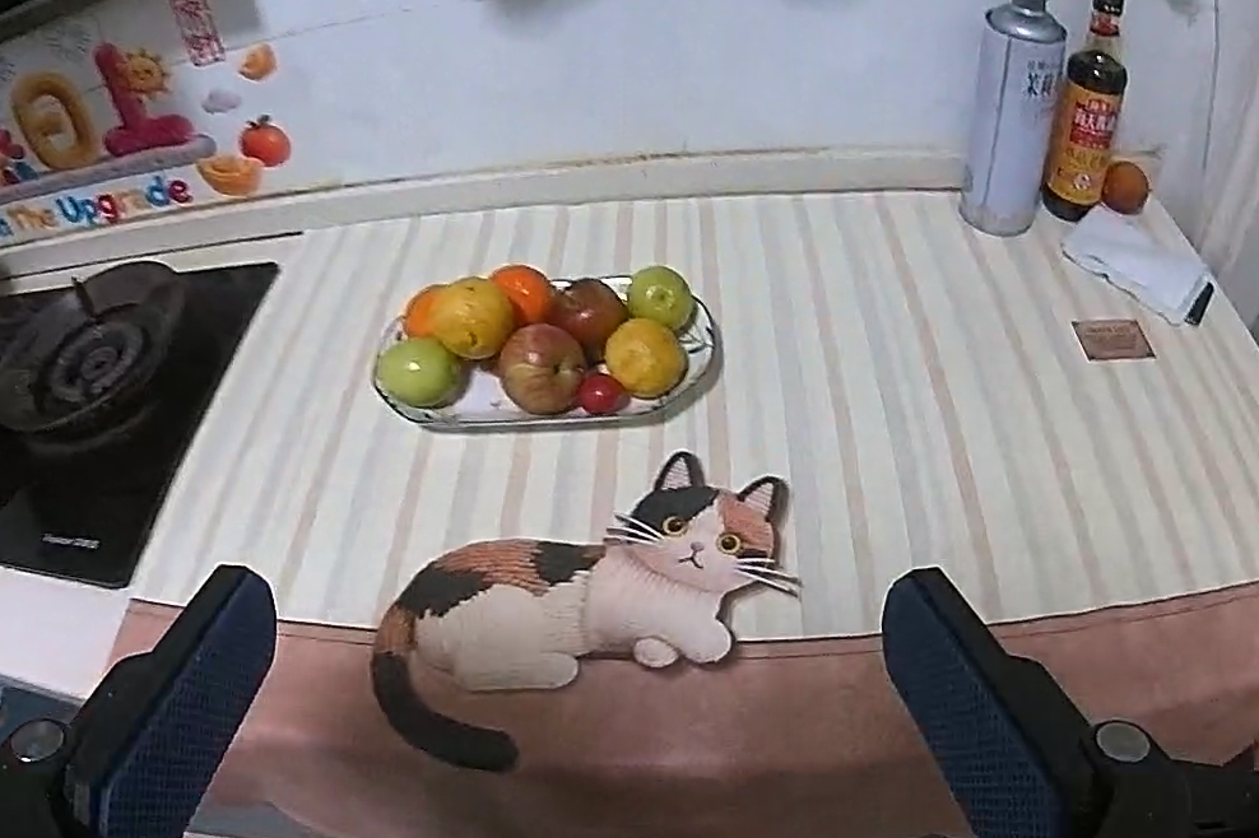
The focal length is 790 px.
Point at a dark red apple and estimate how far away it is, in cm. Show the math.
Pixel: (542, 366)
Edges: (523, 408), (558, 328)
Apparent span = sqrt((558 - 523)^2 + (408 - 328)^2) = 87 px
Real span ≈ 6.4 cm
Distance from the camera = focal length * real span / apparent span = 790 * 6.4 / 87 = 58.1 cm
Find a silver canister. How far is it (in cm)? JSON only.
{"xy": [1023, 43], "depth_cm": 55.6}
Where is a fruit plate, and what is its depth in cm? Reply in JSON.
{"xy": [478, 411], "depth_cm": 61.3}
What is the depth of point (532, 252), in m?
0.765
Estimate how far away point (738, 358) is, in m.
0.626
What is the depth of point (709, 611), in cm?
47.4
